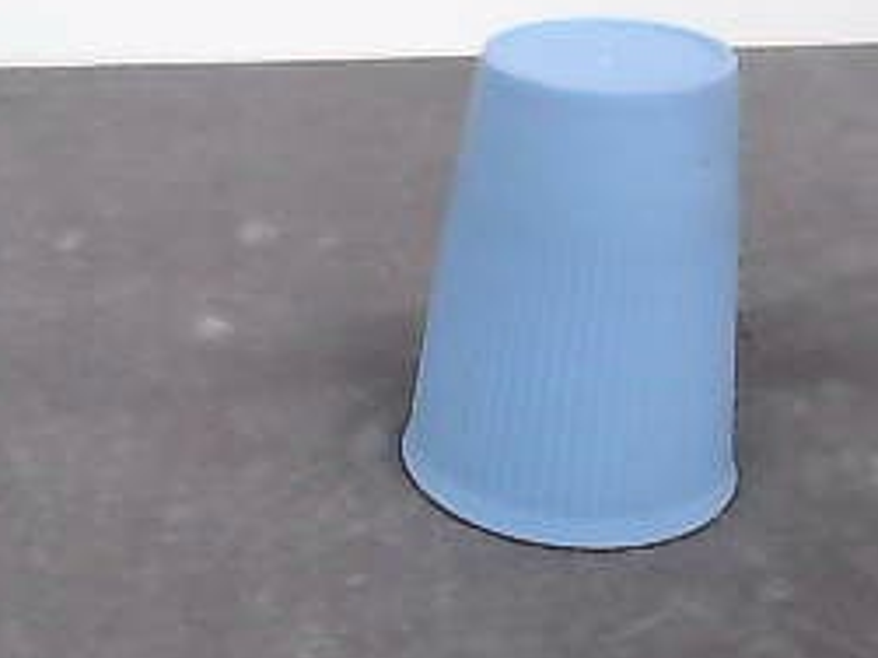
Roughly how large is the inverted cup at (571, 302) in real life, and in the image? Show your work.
Real size ≈ 12.6 cm
Edge pixels: (568, 547), (576, 19)
Size in the image = √((576 − 568)² + (547 − 19)²) = 528 px
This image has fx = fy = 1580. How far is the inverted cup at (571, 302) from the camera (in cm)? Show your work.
Distance from the camera = focal length × real size ÷ size in the image = 1580 × 12.6 ÷ 528 = 37.7 cm
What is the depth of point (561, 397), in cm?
36.9
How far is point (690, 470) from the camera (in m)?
0.382
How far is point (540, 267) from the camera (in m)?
0.360
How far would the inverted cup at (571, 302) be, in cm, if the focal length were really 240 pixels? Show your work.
Distance from the camera = focal length × real size ÷ size in the image = 240 × 12.6 ÷ 528 = 5.7 cm
